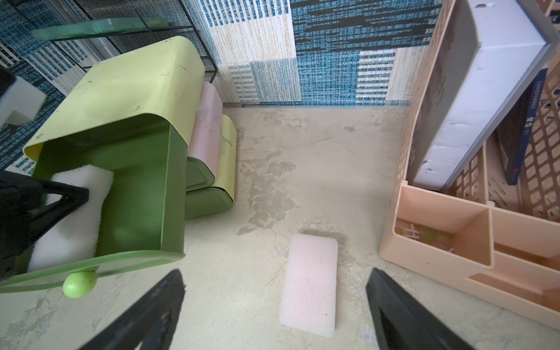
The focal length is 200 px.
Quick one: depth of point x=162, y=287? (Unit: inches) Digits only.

3.2

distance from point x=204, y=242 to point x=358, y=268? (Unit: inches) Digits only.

10.5

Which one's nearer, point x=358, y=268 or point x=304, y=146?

point x=358, y=268

